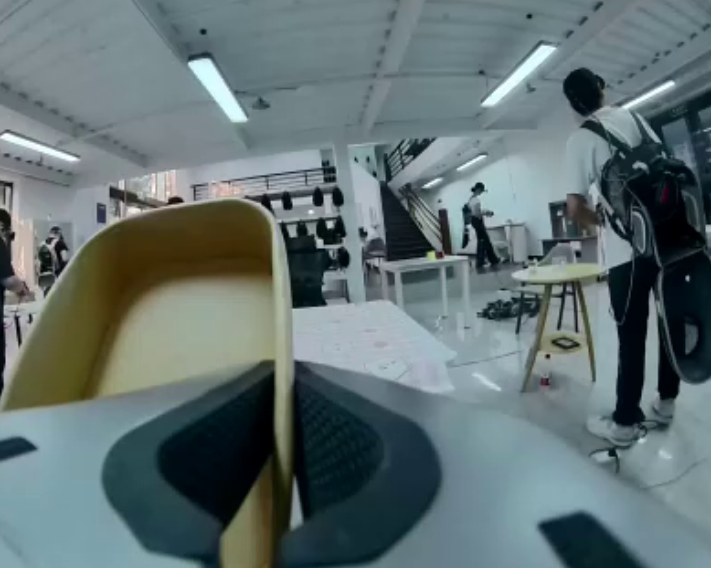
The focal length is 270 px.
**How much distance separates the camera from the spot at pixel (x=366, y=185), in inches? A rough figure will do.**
255 in.

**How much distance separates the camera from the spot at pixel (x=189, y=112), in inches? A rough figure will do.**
103 in.

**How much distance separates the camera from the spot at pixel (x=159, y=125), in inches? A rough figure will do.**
107 in.

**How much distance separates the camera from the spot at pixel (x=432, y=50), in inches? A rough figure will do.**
93 in.

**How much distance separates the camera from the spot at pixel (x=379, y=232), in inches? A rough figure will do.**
260 in.

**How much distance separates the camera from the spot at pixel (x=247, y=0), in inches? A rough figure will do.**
50 in.

